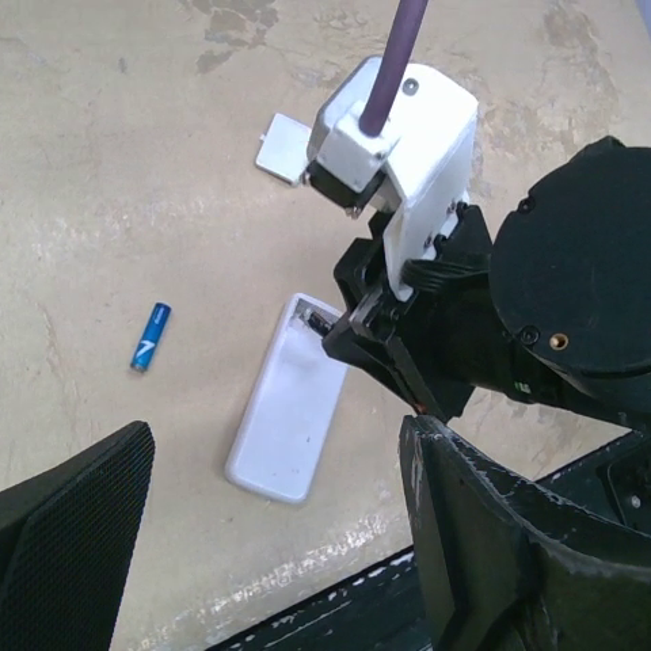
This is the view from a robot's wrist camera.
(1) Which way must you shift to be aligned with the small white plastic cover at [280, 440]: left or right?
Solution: left
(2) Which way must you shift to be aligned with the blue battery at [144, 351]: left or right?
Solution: left
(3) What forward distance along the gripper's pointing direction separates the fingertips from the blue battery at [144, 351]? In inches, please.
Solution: 5.5 inches
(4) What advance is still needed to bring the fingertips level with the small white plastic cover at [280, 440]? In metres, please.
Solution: 0.109 metres
